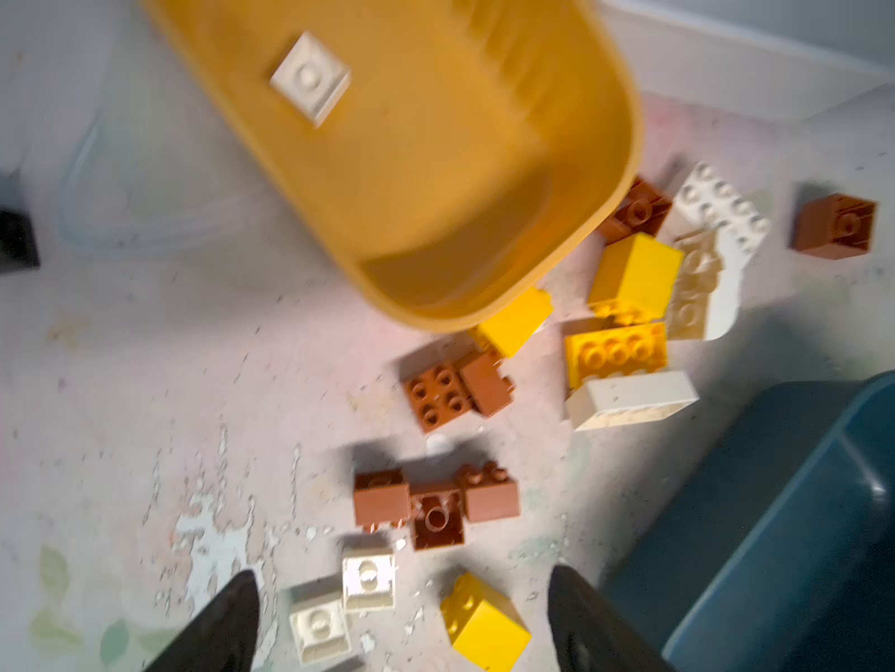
Query: Along the horizontal axis, is the end effector right of the brown lego at (835,220)?
A: No
B: Yes
Result: A
Query: Moving the brown lego at (835,220) horizontally to reach the small white lego at (369,589): right or left?
A: right
B: left
Result: B
Query: Compared with the brown lego at (835,220), which side is the yellow tub at (470,157) on in the image, left or right?
A: right
B: left
Result: B
Query: which way does the brown lego at (835,220) move in the image to get to the small white lego at (369,589), up or down?
A: down
B: up
Result: A
